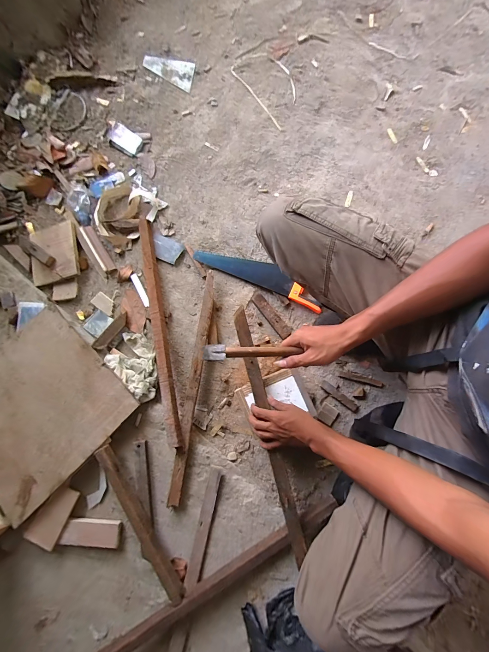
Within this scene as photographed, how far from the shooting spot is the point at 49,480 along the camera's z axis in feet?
2.034

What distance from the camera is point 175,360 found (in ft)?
2.440

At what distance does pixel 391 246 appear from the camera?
431 millimetres

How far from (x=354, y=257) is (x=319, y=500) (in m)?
0.588

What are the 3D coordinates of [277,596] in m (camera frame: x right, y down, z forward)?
(0.074, 0.601, 0.596)

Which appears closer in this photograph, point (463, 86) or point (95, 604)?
point (95, 604)

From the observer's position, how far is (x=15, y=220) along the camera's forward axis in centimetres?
83.0

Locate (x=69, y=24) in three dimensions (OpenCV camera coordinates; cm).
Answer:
(-61.8, -106.8, 95.0)

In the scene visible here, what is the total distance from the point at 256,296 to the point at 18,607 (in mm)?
948

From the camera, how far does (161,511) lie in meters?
0.644

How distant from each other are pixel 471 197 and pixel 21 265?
4.478 ft

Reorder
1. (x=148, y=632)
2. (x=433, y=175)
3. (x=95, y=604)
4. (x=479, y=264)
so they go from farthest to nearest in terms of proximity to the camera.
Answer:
(x=433, y=175), (x=95, y=604), (x=148, y=632), (x=479, y=264)

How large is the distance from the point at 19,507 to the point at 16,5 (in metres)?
1.443

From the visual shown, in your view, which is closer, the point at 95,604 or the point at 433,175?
the point at 95,604

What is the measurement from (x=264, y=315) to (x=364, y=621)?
0.596 meters

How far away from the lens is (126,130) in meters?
0.880

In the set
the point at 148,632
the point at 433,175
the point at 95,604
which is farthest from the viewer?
the point at 433,175

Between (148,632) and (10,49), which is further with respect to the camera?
(10,49)

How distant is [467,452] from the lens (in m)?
0.370

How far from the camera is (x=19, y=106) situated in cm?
89.7

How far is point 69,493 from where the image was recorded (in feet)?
2.101

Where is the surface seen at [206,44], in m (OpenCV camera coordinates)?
(-0.132, -0.992, 0.944)

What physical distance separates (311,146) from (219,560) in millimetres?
1192
